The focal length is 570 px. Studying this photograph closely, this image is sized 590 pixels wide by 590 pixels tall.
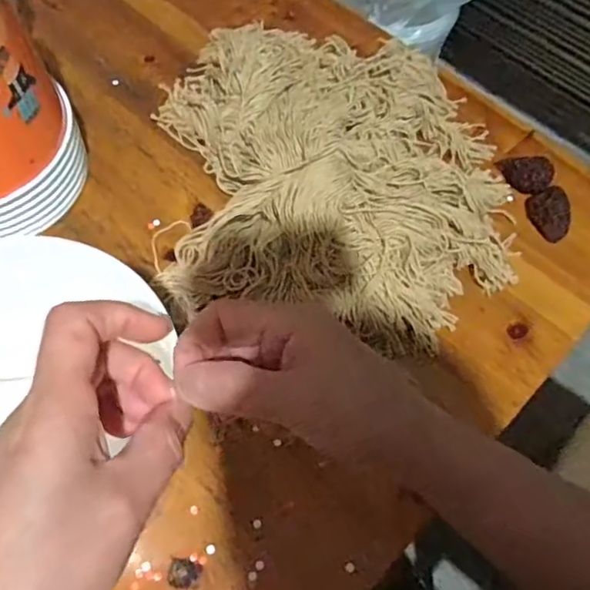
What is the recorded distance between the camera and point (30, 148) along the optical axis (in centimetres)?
39.8

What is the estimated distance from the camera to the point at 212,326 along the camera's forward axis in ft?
0.85

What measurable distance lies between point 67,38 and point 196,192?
0.23m

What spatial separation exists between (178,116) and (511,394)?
0.36 m

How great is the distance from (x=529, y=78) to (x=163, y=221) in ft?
4.61

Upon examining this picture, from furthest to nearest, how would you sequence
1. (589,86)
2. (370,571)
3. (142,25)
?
(589,86) > (142,25) > (370,571)

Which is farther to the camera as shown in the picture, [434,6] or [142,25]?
[434,6]

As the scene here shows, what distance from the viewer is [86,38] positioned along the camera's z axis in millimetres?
559

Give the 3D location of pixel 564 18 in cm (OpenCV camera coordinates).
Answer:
(64.9, -66.7, 136.5)

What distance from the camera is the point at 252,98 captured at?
0.47 metres

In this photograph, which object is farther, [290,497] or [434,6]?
[434,6]

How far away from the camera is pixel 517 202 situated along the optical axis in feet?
1.59

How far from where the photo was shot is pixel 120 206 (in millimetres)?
468

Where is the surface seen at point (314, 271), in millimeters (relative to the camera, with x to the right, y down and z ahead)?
(14, -17, 405)

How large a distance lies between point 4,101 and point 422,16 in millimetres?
976

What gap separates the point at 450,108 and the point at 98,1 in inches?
14.84

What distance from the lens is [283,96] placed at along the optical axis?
0.47 m

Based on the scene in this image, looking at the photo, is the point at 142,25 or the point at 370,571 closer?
the point at 370,571

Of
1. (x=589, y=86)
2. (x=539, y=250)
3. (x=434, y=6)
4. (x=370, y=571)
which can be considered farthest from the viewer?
(x=589, y=86)

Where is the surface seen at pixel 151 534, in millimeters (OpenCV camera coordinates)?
(-89, 149, 353)

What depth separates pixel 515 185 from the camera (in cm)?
48.9

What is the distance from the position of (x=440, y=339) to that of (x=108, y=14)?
18.27 inches

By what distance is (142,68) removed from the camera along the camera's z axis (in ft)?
1.78
